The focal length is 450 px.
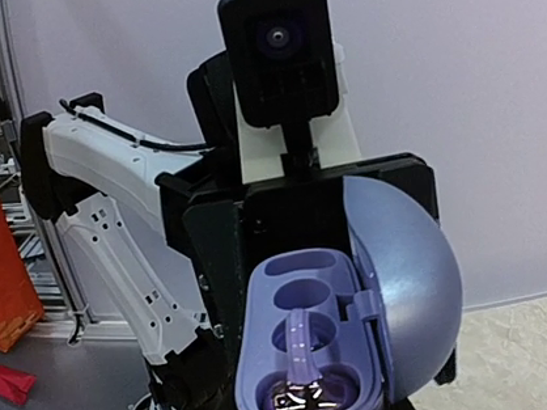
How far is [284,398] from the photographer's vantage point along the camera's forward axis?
7.4 cm

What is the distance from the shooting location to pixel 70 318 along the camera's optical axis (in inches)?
29.62

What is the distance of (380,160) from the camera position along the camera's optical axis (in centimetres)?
18.0

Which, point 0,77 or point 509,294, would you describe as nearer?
point 0,77

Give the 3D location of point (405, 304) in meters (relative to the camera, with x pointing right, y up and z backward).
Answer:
(0.020, -0.016, -0.066)

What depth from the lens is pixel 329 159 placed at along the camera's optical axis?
7.09 inches

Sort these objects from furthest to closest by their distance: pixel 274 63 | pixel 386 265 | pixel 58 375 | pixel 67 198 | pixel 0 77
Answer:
pixel 58 375
pixel 0 77
pixel 67 198
pixel 274 63
pixel 386 265

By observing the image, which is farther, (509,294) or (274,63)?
(509,294)

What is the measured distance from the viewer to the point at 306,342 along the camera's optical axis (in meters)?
0.082

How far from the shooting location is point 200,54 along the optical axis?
1.796 ft

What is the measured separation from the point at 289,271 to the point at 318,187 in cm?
5.4

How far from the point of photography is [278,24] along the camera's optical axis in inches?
5.25

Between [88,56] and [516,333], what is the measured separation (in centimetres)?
74.9

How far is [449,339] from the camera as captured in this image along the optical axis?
68 millimetres

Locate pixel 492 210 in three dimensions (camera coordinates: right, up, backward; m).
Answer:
(0.346, -0.012, -0.649)

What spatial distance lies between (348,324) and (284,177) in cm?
9.8

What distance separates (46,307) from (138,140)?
58.8 cm

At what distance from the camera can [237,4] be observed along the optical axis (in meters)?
0.129

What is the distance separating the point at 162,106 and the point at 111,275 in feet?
0.797

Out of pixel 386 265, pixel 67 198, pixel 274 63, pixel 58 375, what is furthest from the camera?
pixel 58 375

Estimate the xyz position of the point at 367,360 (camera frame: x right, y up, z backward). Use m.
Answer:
(0.016, -0.028, -0.076)

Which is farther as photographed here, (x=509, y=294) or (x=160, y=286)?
(x=509, y=294)

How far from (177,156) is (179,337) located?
0.224 meters
